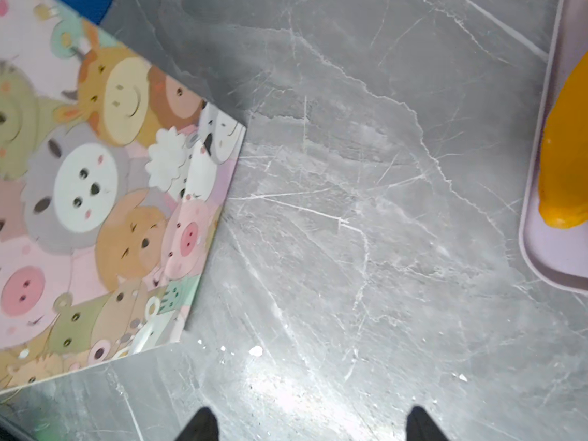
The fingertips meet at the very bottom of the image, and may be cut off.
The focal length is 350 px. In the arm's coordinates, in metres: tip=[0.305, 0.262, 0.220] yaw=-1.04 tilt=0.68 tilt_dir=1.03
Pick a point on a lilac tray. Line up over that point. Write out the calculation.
Lilac tray: at (562, 254)
Where the gripper would land: (397, 320)
Error right in the picture ≈ 0.116 m
Error up in the picture ≈ 0.048 m
Picture right, in the arm's axes = (cos(yaw), sin(yaw)) = (cos(-1.04), sin(-1.04)) = (0.506, -0.862)
Picture up, in the arm's axes = (-sin(yaw), cos(yaw)) = (0.862, 0.506)
Move = error right * picture right + error up * picture up = 0.116 * (0.506, -0.862) + 0.048 * (0.862, 0.506) = (0.100, -0.076) m
Target = tip + move = (0.305, 0.262) + (0.100, -0.076) = (0.405, 0.186) m
Length of the move = sqrt(0.100^2 + (-0.076)^2) = 0.126 m
Lined up before the move (within 0.02 m)? 0.126 >= 0.02, so no
